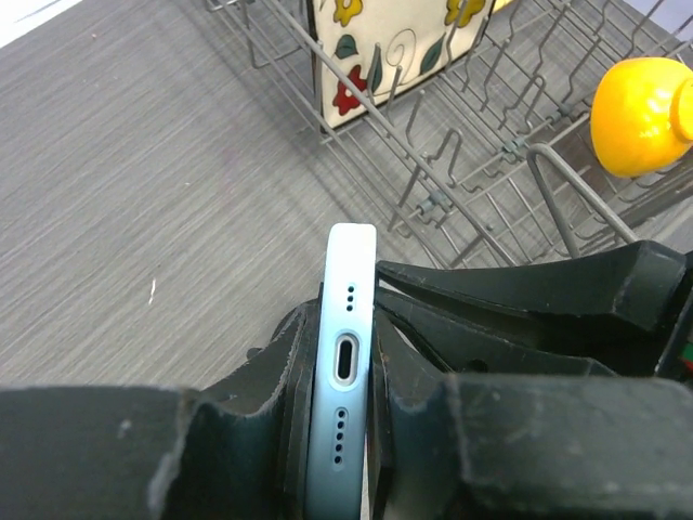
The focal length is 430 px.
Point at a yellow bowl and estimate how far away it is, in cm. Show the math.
Pixel: (641, 125)
Opposite edges: (641, 57), (641, 174)
Span in pixels = 174 - 57 = 117 px
Real span ≈ 10.4 cm
Depth = focal length × real span / span in pixels = 430 × 10.4 / 117 = 38.2 cm
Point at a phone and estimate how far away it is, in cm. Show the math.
Pixel: (342, 363)
Opposite edges: (315, 370), (368, 374)
Span in pixels = √((368 - 315)² + (374 - 370)²) = 53 px
Real span ≈ 1.1 cm
Depth = focal length × real span / span in pixels = 430 × 1.1 / 53 = 8.9 cm
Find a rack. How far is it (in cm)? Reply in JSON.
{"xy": [478, 167], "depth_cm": 44.7}
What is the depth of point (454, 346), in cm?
13.8
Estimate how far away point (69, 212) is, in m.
0.406
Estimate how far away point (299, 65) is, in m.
0.479
